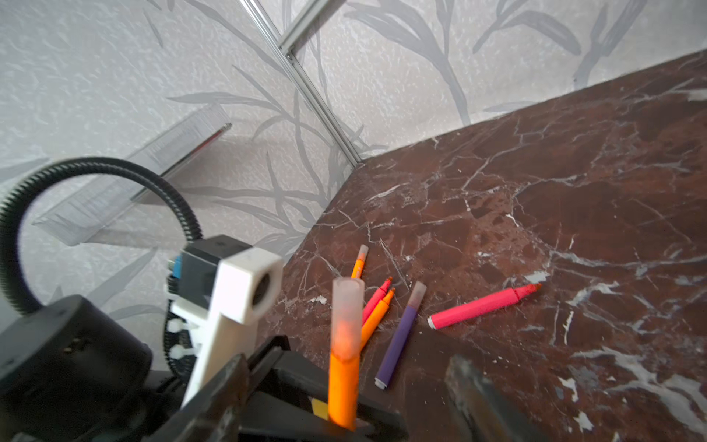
- In standard image coordinates, is the x value of the red-pink pen seen at column 504, row 298 greater than half the image width?
- yes
- If a cursor moved straight across the picture from right to left, would it pass the red-pink pen seen at column 504, row 298 before the translucent pen cap seen at column 347, row 292?
- yes
- Relative to the red-pink pen seen at column 504, row 298, does the translucent pen cap seen at column 347, row 292 belong to the background or the foreground of the shot?
- the foreground
- If the two objects were actually the same size, which would look bigger in the image, the translucent pen cap seen at column 347, row 292 or the purple pen seen at column 396, row 346?
- the translucent pen cap
